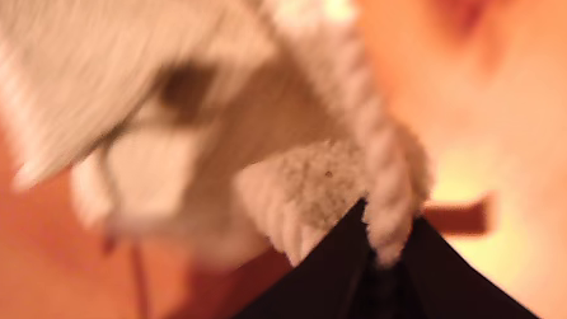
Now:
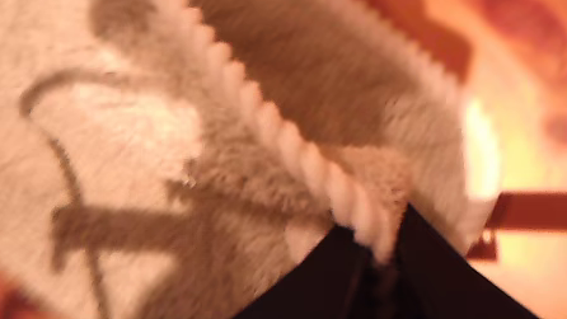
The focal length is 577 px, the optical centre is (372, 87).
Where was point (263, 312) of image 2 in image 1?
on the gripper
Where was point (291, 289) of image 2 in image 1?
on the gripper
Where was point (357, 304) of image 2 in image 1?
on the gripper
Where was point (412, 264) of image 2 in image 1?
on the gripper
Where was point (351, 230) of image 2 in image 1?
on the gripper
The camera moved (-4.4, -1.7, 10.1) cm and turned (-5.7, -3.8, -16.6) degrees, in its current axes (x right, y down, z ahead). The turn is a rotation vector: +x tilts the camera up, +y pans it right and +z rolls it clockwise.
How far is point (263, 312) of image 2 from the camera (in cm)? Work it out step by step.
Same point in image 1: it moves with the camera, so can't triangulate
Depth ≈ 8.2 cm
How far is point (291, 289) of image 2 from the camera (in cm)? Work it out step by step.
Same point in image 1: it moves with the camera, so can't triangulate
Depth ≈ 8.9 cm
